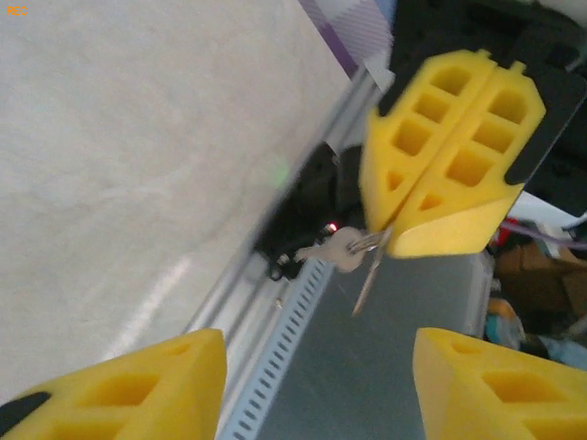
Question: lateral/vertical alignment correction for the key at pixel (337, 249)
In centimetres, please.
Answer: 0.6 centimeters to the right, 0.1 centimeters up.

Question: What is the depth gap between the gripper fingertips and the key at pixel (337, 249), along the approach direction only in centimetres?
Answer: 4.2 centimeters.

